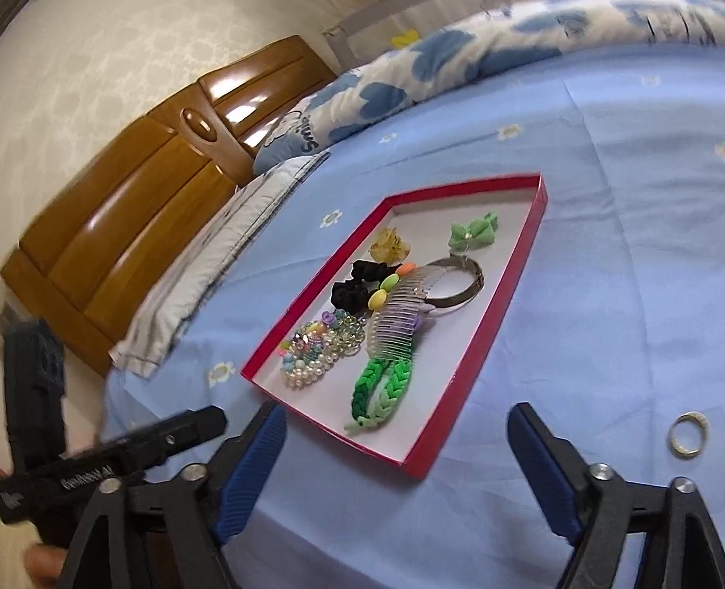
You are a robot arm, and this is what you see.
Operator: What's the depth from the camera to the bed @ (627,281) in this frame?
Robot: That's 0.171 m.
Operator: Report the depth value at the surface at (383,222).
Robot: The depth is 0.415 m.
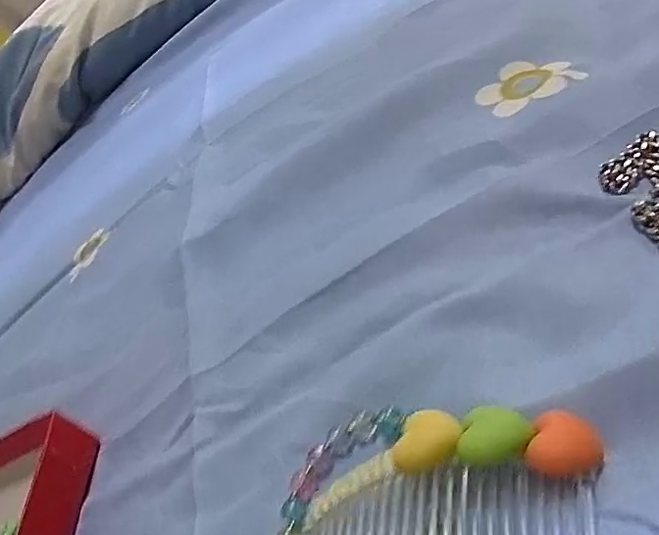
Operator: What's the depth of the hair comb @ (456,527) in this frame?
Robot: That's 0.135 m.
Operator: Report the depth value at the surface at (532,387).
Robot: The depth is 0.154 m.
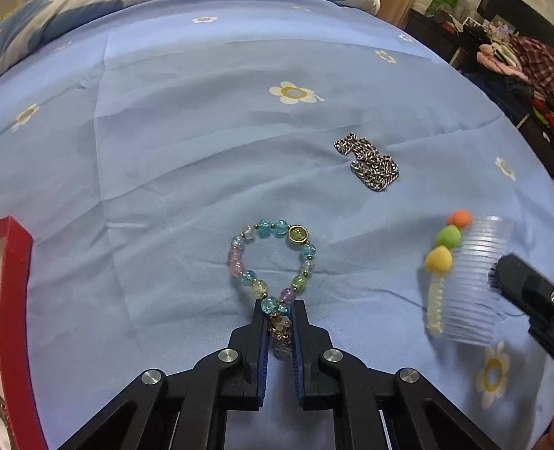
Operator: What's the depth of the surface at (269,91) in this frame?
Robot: That's 0.218 m.
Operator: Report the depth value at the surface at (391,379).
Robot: The depth is 0.065 m.
